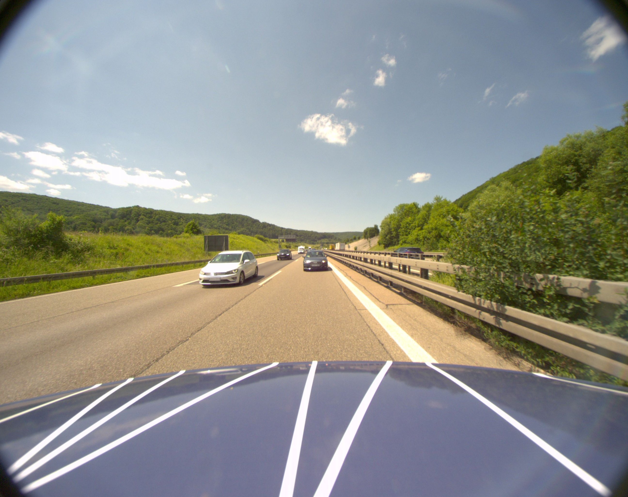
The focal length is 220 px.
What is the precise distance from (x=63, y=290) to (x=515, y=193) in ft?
153

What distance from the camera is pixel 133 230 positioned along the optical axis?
87.0 ft

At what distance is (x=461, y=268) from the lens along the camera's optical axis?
3.76 metres

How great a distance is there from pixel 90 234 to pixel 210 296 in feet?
60.2

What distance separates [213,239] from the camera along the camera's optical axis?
1283 inches

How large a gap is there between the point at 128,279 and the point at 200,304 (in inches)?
393

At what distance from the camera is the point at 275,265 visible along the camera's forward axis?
2275 cm

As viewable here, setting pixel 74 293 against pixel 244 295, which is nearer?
pixel 244 295

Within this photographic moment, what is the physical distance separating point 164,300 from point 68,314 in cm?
227

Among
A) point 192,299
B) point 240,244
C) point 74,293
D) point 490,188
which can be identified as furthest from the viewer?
point 240,244

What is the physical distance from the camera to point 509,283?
8.55 feet

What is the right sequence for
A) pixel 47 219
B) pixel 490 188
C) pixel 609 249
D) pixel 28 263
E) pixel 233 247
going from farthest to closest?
pixel 233 247, pixel 490 188, pixel 47 219, pixel 28 263, pixel 609 249

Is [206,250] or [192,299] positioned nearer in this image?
[192,299]

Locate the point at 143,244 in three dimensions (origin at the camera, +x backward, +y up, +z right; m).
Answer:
(-23.41, 0.71, -18.22)

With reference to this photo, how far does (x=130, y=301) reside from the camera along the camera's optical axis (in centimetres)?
785

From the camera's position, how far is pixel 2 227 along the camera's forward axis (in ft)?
40.7

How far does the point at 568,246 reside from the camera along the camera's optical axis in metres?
2.18

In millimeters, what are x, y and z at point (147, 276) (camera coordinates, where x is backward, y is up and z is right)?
(-14868, -1690, -11288)

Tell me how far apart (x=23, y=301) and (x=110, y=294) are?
8.45ft

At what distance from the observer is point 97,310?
22.0ft

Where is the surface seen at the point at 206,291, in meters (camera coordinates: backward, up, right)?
(-9.43, -1.71, -4.65)

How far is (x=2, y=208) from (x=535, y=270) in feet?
76.7

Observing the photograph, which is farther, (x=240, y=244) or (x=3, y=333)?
(x=240, y=244)
